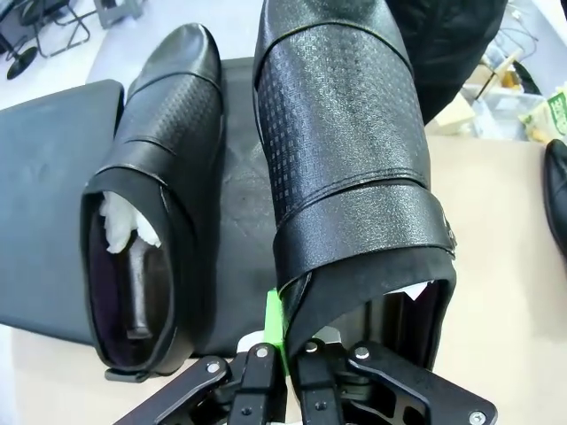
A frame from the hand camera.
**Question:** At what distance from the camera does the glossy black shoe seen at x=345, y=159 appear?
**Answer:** 0.106m

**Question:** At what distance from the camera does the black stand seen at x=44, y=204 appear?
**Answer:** 0.255m

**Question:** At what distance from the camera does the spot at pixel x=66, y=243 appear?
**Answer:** 0.251m

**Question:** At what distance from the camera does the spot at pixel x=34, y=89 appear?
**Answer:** 1.642m

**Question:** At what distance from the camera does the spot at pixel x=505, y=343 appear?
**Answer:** 0.282m

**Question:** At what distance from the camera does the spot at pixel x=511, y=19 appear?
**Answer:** 1.694m

